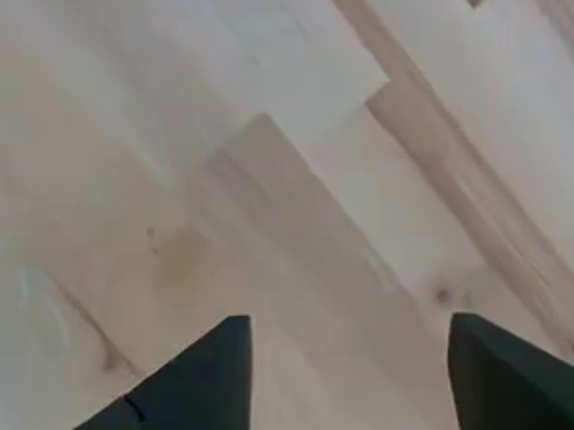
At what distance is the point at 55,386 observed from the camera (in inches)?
7.89

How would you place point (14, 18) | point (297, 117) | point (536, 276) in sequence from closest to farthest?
point (14, 18), point (297, 117), point (536, 276)

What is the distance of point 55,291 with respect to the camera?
20.0cm

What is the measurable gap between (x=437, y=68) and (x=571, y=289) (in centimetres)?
10.4

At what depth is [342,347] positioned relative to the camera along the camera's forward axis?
0.737 ft

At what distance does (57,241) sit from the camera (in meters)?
0.201

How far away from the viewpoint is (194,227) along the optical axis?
0.212 meters

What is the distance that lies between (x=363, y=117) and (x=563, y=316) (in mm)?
115

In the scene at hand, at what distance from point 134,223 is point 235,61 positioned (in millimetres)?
64

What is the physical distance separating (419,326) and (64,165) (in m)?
0.136

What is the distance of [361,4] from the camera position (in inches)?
8.92

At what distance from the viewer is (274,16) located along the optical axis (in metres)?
0.218

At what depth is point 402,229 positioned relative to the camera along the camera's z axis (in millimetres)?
231

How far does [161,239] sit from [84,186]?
29 millimetres

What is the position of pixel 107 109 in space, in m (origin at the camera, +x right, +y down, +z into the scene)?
(-0.057, -0.033, 0.205)

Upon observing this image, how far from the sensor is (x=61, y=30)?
20.1 cm

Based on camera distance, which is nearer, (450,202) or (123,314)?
(123,314)

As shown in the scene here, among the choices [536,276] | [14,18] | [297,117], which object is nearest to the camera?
[14,18]

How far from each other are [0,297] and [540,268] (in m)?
0.195

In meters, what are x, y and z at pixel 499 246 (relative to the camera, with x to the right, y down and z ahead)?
(0.082, 0.012, 0.241)

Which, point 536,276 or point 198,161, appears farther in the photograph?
point 536,276

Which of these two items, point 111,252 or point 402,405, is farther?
point 402,405

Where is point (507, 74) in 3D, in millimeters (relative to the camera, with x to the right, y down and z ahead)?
(84, -54, 242)
